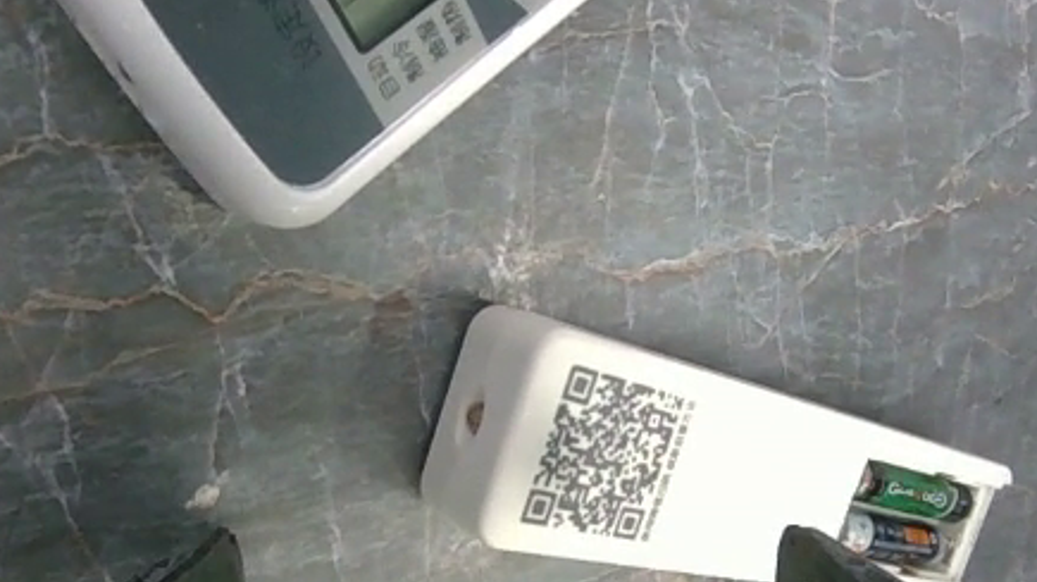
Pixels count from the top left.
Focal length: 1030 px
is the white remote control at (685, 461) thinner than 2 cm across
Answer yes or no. no
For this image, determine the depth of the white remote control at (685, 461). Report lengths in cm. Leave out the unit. 17.4
